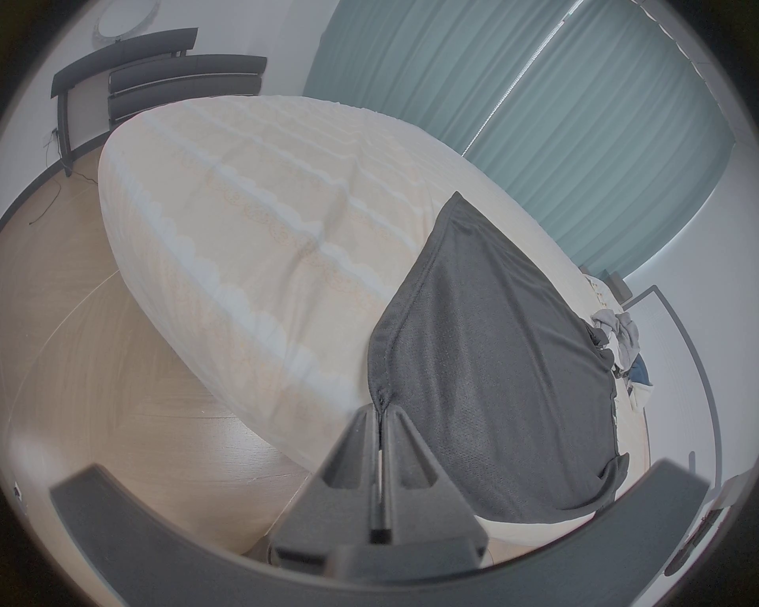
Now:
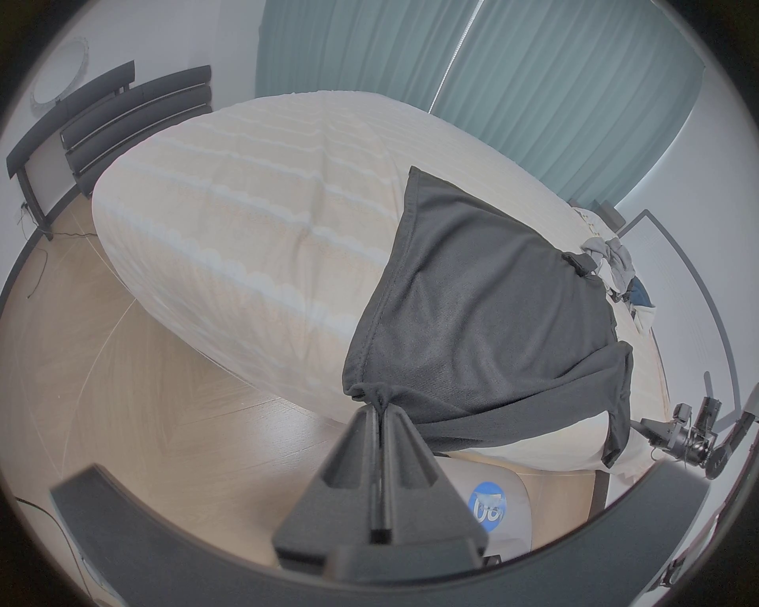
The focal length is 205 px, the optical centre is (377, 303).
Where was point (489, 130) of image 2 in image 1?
[517, 184]
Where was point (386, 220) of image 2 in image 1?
[412, 256]
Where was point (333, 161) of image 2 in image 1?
[364, 174]
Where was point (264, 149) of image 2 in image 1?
[291, 143]
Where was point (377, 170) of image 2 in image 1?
[409, 196]
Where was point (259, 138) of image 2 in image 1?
[290, 132]
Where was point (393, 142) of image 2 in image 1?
[428, 173]
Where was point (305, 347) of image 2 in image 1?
[274, 404]
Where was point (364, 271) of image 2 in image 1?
[376, 317]
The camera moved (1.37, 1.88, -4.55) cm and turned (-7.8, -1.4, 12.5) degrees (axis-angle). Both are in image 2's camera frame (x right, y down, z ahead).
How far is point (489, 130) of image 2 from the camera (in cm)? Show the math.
In image 1: (517, 184)
Lens distortion: too large to triangulate
Depth ≈ 109.3 cm
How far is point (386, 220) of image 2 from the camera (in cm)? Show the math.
In image 1: (412, 256)
Lens distortion: small
Corrected for the turn = (412, 256) rotated by (7.8, 1.4, -12.5) degrees = (404, 218)
Parallax in x = 404 - 386 = 18 px
Pixels from centre = 404 - 377 = 27 px
Depth = (focal length * move right - pixels from centre * move ahead) / parallax = (205 * 1.37 - 27 * (-4.55)) / 18 = (280.85 - (-122.85)) / 18 = 403.7 / 18 = 22.4 cm
